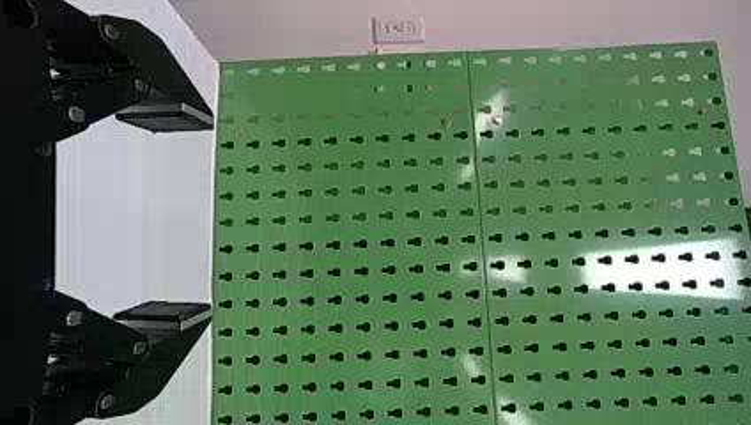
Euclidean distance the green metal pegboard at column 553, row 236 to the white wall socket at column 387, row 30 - 24.2 inches
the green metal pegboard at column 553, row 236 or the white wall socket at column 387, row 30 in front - The green metal pegboard
